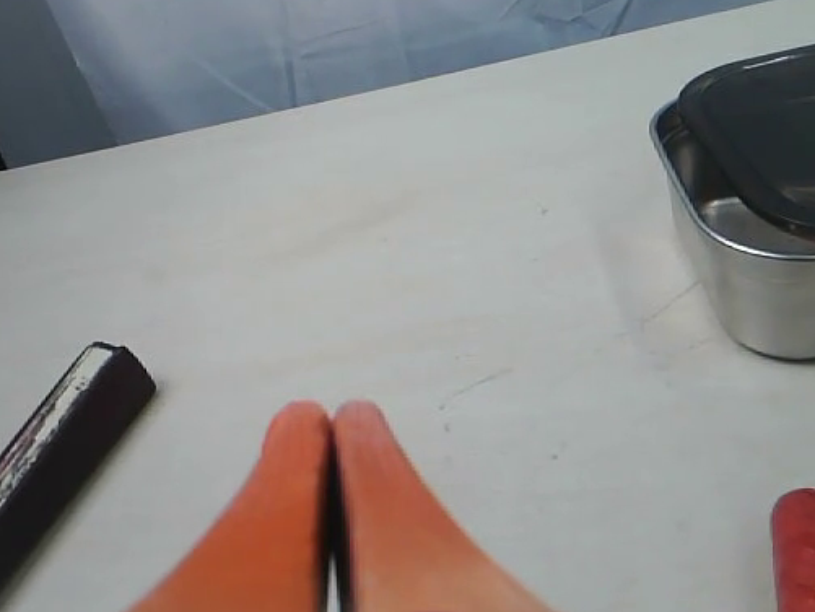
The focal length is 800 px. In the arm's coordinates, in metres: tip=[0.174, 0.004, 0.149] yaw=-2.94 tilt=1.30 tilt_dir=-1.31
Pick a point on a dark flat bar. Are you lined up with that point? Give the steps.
Dark flat bar: at (0, 516)
Going straight down, the gripper lands: below the picture
Gap right in the picture ≈ -0.176 m
Gap up in the picture ≈ 0.134 m
Picture right, in the arm's axes = (cos(yaw), sin(yaw)) = (cos(-2.94), sin(-2.94)) = (-0.980, -0.200)
Picture up, in the arm's axes = (-sin(yaw), cos(yaw)) = (0.200, -0.980)
Move = gap right * picture right + gap up * picture up = -0.176 * (-0.980, -0.200) + 0.134 * (0.200, -0.980) = (0.199, -0.096) m
New position = tip + move = (0.174, 0.004) + (0.199, -0.096) = (0.373, -0.092) m
Length of the move = sqrt(0.199^2 + (-0.096)^2) = 0.221 m
Lined up (within 0.02 m)? 0.221 >= 0.02, so no
